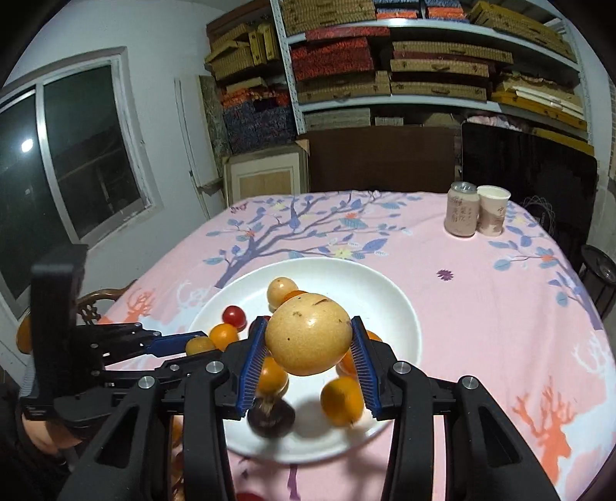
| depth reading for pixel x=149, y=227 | 116.3 cm |
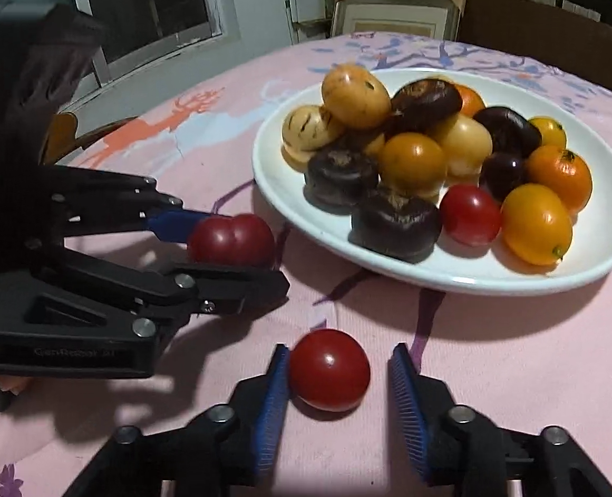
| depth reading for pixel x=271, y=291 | 13.7 cm |
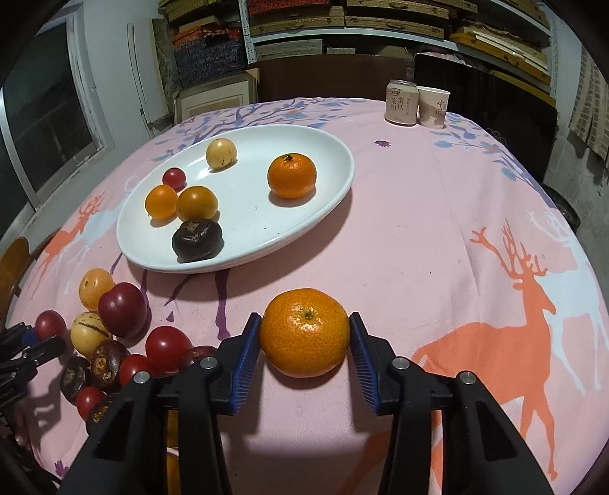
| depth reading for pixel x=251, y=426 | 10.1 cm |
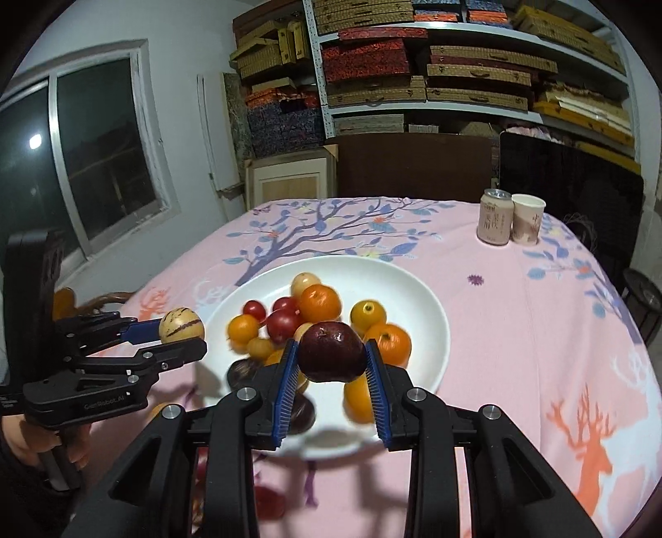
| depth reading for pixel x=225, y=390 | 21.3 cm |
